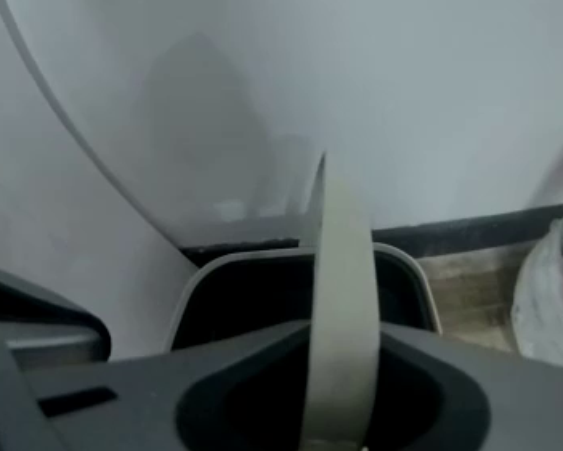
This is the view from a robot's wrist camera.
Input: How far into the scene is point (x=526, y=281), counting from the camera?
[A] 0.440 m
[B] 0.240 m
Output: B
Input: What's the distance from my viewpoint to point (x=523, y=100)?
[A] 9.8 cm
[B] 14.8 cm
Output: B
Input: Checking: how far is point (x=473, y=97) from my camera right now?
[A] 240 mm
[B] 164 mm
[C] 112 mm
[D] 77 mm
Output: B
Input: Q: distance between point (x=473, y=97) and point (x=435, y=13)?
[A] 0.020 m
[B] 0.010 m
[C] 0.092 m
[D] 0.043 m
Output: C
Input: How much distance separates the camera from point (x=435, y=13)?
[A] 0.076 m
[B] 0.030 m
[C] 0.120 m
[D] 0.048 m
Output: C
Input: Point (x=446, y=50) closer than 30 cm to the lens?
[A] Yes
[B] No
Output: A
